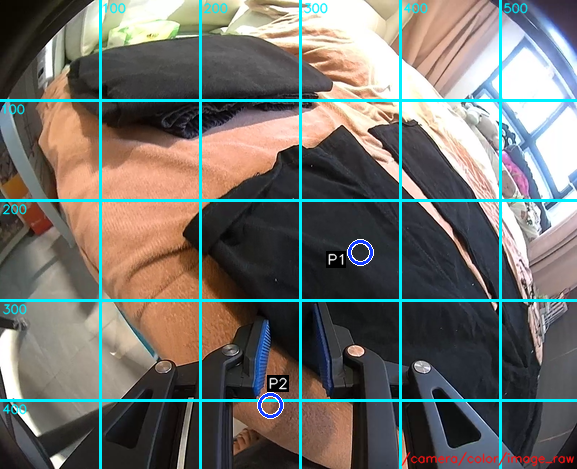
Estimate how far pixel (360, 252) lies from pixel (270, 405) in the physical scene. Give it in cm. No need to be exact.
around 12 cm
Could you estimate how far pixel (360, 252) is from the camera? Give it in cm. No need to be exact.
around 16 cm
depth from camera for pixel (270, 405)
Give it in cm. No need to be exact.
around 10 cm
